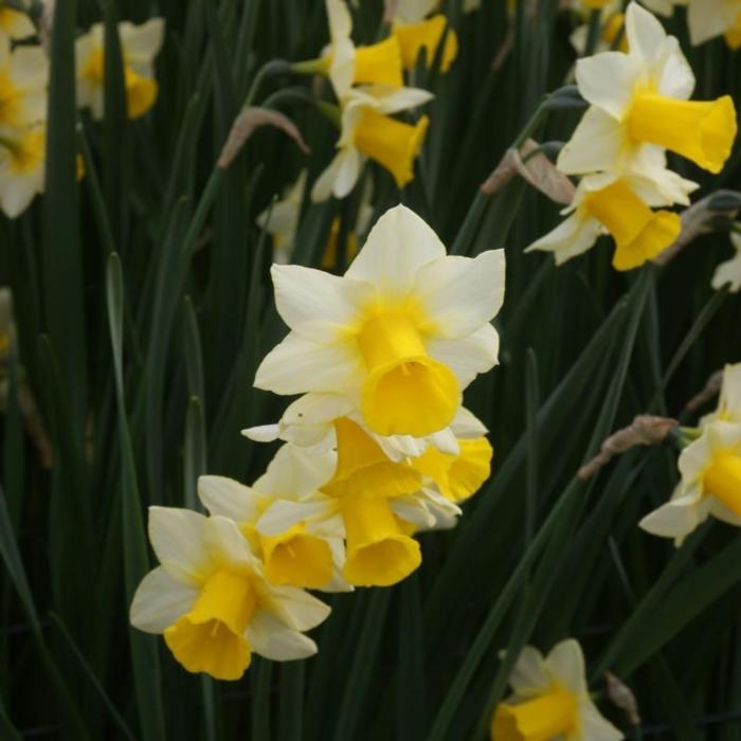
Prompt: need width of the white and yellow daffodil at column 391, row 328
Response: Approximately 6.3 cm.

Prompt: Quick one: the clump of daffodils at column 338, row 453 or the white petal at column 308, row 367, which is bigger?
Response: The clump of daffodils is the larger one.

